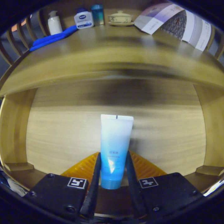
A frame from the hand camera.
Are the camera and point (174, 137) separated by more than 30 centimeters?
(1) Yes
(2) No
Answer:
(2)
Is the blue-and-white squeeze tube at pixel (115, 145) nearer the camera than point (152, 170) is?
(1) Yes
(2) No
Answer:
(2)
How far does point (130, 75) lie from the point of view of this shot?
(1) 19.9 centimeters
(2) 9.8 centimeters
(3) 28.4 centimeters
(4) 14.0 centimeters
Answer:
(2)
